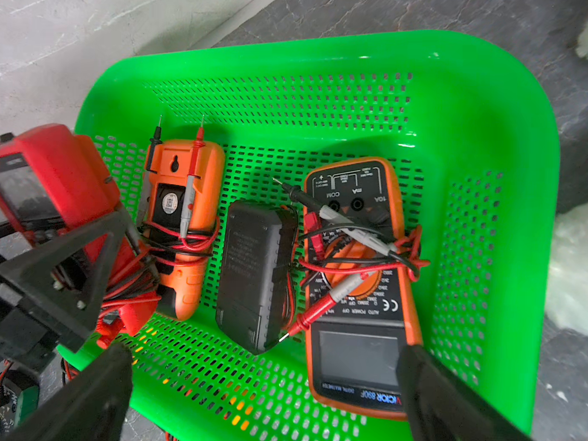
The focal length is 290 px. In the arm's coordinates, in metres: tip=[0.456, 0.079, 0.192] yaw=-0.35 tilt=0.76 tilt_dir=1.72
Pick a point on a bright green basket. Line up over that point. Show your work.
Bright green basket: pixel (318, 56)
Going straight down, the gripper lands at: (344, 300)
Error right in the image ≈ -0.001 m
Error up in the image ≈ 0.151 m
Image right, in the arm's axes = (cos(yaw), sin(yaw)) = (cos(-0.35), sin(-0.35)) = (0.939, -0.343)
Image up, in the arm's axes = (-sin(yaw), cos(yaw)) = (0.343, 0.939)
Move = error right × image right + error up × image up = -0.001 × (0.939, -0.343) + 0.151 × (0.343, 0.939) = (0.051, 0.142) m
Target = tip + move = (0.456, 0.079) + (0.051, 0.142) = (0.507, 0.221) m
Distance to move = √(0.051² + 0.142²) = 0.151 m
Lined up before moving (within 0.02 m)? 0.151 ≥ 0.02, so no
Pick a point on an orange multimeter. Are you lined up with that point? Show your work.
Orange multimeter: pixel (186, 220)
Going straight down, the gripper lands at: (344, 300)
Error right in the image ≈ -0.146 m
Error up in the image ≈ 0.059 m
Image right, in the arm's axes = (cos(yaw), sin(yaw)) = (cos(-0.35), sin(-0.35)) = (0.939, -0.343)
Image up, in the arm's axes = (-sin(yaw), cos(yaw)) = (0.343, 0.939)
Move = error right × image right + error up × image up = -0.146 × (0.939, -0.343) + 0.059 × (0.343, 0.939) = (-0.117, 0.105) m
Target = tip + move = (0.456, 0.079) + (-0.117, 0.105) = (0.339, 0.184) m
Distance to move = √((-0.117)² + 0.105²) = 0.157 m
Lined up (within 0.02 m)? 0.157 ≥ 0.02, so no
